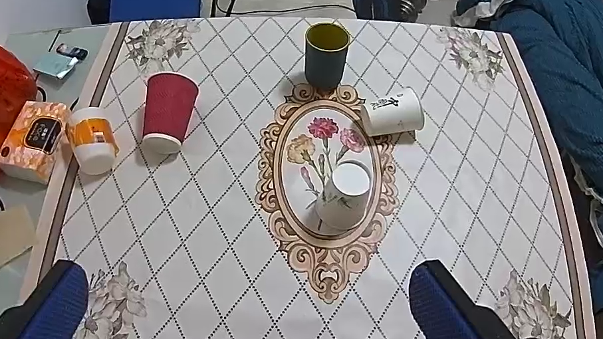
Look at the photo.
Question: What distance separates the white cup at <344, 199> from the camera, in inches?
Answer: 20.6 in

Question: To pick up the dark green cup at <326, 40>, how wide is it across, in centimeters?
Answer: 6.8 cm

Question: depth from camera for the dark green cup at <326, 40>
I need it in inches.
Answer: 26.8 in

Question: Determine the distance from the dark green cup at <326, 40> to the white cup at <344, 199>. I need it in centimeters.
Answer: 29.9 cm

